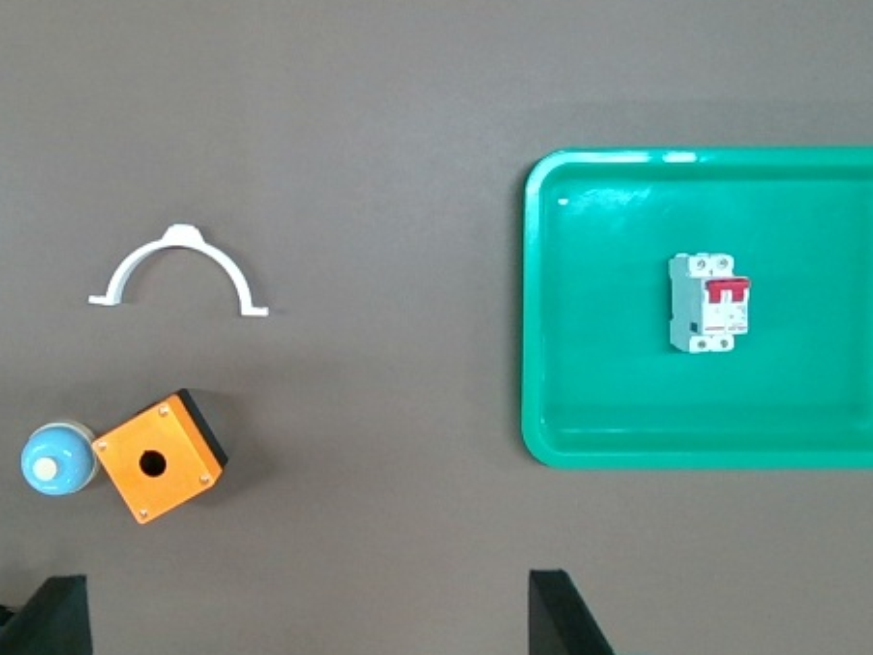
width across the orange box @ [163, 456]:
3.3 in
